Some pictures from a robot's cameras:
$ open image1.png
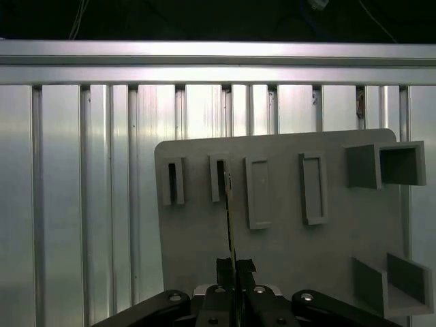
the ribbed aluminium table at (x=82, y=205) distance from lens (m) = 0.226
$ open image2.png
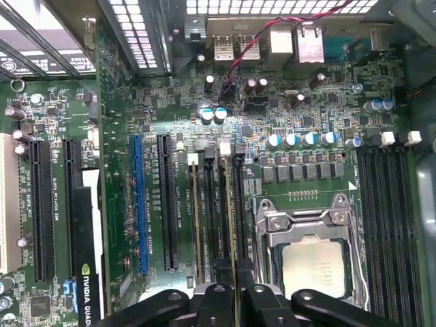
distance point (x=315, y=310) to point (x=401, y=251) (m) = 0.140
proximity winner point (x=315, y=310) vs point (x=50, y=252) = point (x=315, y=310)
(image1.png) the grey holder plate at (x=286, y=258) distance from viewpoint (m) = 0.227
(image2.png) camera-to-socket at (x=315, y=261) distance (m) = 0.185
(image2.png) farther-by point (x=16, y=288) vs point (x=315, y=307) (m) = 0.075
